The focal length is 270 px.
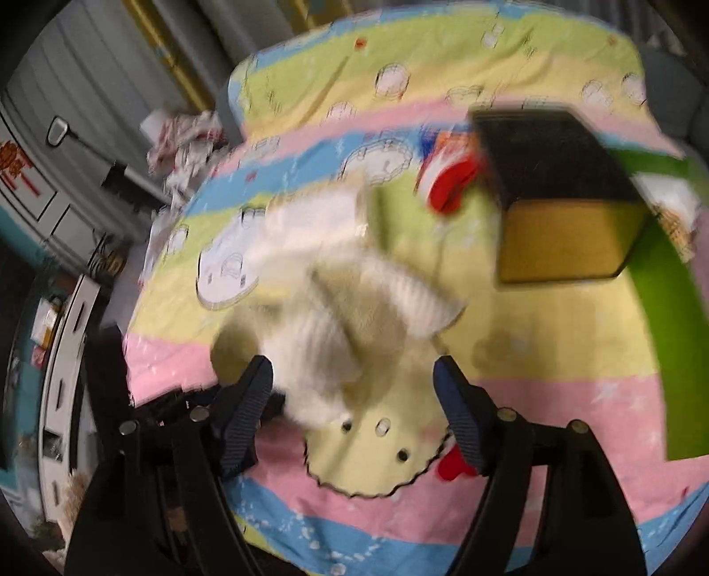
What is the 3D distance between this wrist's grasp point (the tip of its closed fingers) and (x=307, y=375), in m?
0.044

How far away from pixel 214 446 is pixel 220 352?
15.5 centimetres

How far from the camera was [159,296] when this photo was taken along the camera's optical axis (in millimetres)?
356

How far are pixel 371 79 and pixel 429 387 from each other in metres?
0.549

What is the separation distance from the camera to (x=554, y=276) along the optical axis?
0.568ft

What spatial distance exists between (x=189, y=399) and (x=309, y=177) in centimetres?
32.7

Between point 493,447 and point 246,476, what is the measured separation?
7.99 inches

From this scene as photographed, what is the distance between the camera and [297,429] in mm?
183

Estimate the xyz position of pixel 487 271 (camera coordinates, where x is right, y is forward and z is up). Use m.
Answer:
(0.108, 0.206, 0.015)

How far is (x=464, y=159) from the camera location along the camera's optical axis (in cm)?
20.5

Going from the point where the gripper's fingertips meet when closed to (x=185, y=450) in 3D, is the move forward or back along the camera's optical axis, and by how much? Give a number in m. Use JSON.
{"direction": "back", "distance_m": 0.076}

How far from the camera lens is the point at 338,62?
0.407 m

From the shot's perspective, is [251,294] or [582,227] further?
[251,294]

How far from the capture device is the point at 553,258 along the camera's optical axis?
173 millimetres

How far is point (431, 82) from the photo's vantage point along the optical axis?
15.62 inches

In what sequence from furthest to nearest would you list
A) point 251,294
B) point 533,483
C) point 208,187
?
point 208,187, point 251,294, point 533,483

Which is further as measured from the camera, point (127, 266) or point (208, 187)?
point (127, 266)

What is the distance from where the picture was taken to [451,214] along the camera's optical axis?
0.249m

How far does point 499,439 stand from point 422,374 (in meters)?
0.116

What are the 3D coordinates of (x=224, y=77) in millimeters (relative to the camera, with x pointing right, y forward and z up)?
(-514, 730, 836)

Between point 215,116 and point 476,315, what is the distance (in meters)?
0.800

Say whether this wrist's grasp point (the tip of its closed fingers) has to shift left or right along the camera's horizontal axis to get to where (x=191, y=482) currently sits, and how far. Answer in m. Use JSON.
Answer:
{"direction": "left", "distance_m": 0.040}

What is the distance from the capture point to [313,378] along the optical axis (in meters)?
0.158

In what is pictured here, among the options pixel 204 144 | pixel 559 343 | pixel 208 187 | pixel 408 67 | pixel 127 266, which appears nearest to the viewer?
pixel 559 343

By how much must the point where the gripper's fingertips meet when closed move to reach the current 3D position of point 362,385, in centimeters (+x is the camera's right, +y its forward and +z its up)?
(0.4, 6.4, -3.4)

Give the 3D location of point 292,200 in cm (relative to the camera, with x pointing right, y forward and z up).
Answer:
(-6.3, 25.9, 8.9)

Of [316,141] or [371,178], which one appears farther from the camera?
[316,141]
